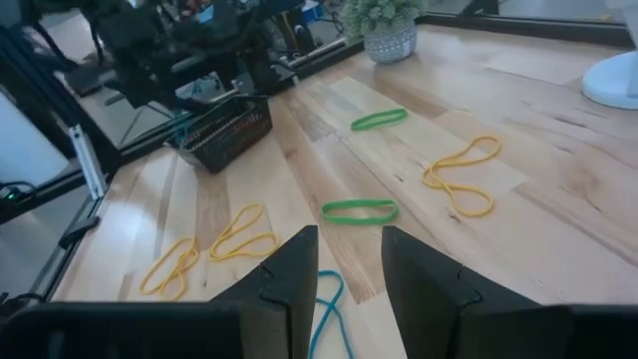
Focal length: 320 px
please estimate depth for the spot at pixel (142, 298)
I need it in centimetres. 32.2cm
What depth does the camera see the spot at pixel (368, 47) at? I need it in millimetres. 575mm
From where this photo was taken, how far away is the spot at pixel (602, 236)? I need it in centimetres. 20.9cm
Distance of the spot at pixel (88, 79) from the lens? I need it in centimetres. 37.7cm
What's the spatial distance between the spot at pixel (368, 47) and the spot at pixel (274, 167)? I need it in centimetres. 29.8cm
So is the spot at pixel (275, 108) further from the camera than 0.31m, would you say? Yes
